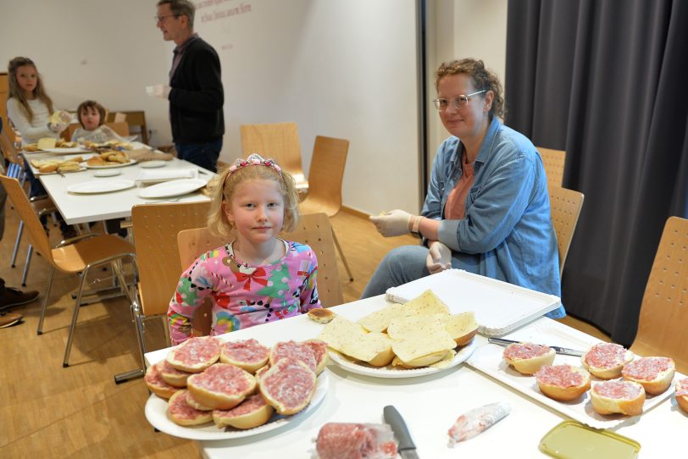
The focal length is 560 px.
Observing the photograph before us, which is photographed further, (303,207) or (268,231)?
(303,207)

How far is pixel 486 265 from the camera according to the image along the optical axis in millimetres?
1883

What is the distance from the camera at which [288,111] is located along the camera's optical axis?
19.8 feet

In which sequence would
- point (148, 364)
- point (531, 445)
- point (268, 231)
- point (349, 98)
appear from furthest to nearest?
point (349, 98) > point (268, 231) > point (148, 364) > point (531, 445)

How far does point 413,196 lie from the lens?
4352mm

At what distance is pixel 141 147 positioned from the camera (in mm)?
4348

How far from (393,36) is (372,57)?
0.34 metres

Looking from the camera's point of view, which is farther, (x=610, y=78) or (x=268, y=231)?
(x=610, y=78)

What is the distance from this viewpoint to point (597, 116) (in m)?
2.72

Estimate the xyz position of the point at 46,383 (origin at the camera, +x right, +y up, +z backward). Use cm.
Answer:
(-135, -70, -256)

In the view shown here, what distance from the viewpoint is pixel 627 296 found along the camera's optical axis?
260cm

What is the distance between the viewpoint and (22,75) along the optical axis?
14.3 ft

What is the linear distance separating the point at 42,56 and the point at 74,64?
1.35 feet

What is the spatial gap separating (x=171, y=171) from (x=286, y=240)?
63.8 inches

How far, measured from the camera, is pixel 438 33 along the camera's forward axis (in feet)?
12.8

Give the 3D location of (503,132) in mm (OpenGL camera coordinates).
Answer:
(540, 328, -1902)

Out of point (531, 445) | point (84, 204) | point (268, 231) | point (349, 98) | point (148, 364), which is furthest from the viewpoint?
point (349, 98)

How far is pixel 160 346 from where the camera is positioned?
2.88 meters

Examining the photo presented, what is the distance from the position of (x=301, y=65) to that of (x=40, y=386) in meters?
3.96

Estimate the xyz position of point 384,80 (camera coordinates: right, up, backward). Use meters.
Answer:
(0.32, 1.17, -4.43)

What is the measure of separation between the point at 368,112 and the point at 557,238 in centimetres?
290

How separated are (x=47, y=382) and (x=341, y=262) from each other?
2042 mm

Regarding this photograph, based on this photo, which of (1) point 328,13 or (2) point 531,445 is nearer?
(2) point 531,445
